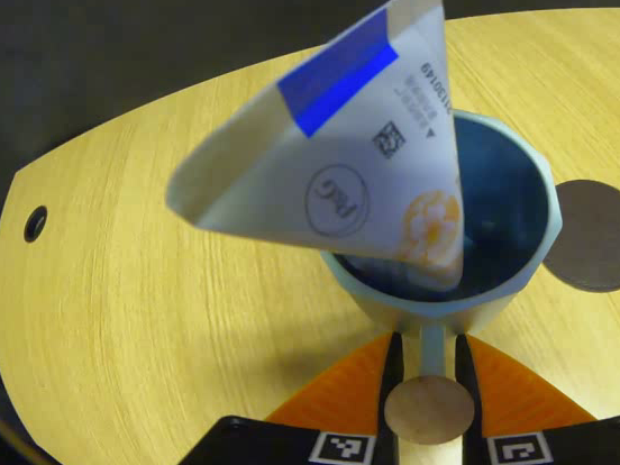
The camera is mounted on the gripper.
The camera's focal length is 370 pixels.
Does the gap between the lens and the point at <546, 395> exceed 6 inches?
No.
What is the distance between the camera and the point at <434, 398>, in inches?
3.6 inches.
Report the depth value at the point at <195, 82>. [inches]
16.2 inches.
distance from the point at <434, 398> to the point at <546, 395>, in inches?
1.4 inches.
the depth at the point at <600, 392>, in inches?
6.0 inches.
How far does the camera sit from the point at <244, 354>, in inches?
9.9 inches.
